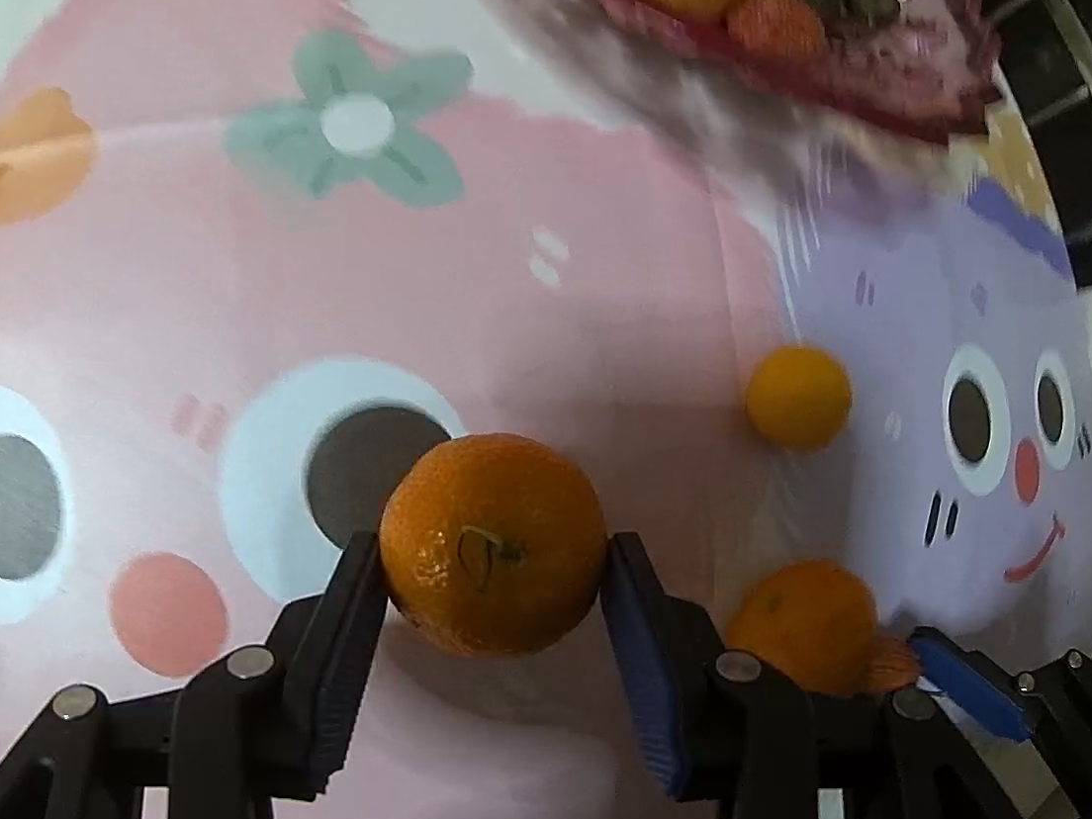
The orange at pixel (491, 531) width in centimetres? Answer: ~4.1 cm.
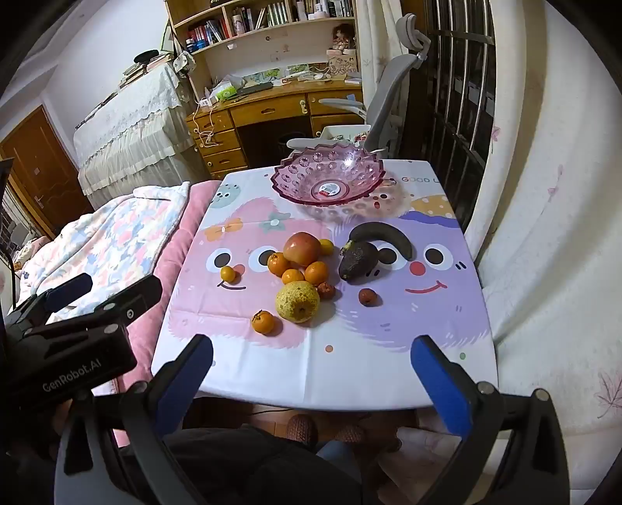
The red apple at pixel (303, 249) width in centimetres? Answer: ~6.3 cm.
